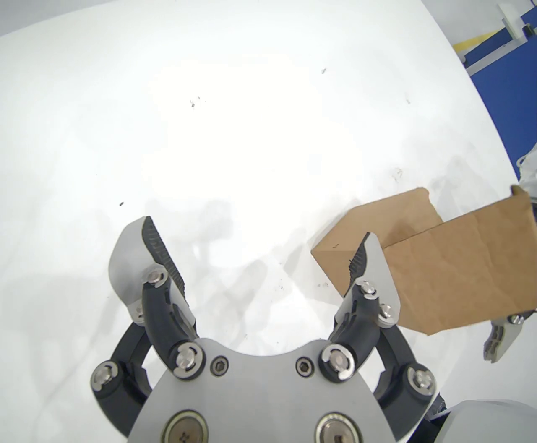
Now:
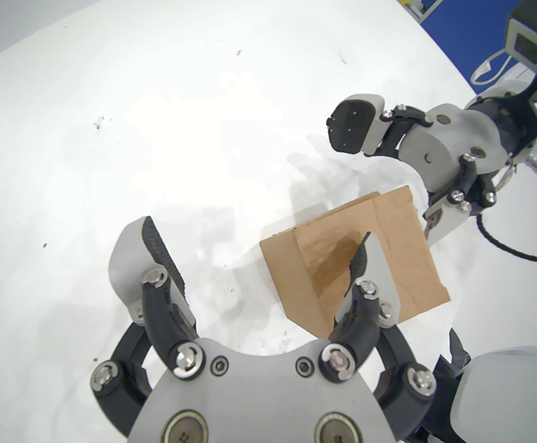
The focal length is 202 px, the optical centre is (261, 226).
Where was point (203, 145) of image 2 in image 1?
[281, 147]
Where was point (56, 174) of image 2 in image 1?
[148, 139]
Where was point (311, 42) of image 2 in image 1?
[384, 77]
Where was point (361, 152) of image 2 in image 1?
hidden
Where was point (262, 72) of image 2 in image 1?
[341, 93]
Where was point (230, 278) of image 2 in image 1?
[284, 276]
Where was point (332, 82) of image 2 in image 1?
[396, 118]
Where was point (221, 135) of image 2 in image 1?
[298, 142]
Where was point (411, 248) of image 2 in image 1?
[468, 283]
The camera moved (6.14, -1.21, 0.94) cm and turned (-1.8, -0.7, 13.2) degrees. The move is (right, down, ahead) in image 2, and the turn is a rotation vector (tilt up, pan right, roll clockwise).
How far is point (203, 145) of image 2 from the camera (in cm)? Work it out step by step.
Same point in image 1: (281, 147)
Lens distortion: small
With the camera's turn undone = (281, 147) rotated by (1.8, 0.7, -13.2) degrees = (264, 137)
Shift in x = 264 − 203 = 61 px
Pixels from centre = 264 − 261 = 3 px
Depth = (focal length × move right − pixels from centre × move ahead) ÷ shift = (202 × 6.14 − 3 × 0.94) ÷ 61 = (1240.28 − 2.82) ÷ 61 = 1237.46 ÷ 61 = 20.3 cm
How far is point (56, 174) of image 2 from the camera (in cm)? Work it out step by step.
Same point in image 1: (148, 139)
Lens distortion: too large to triangulate
Estimated depth ≈ 15.6 cm
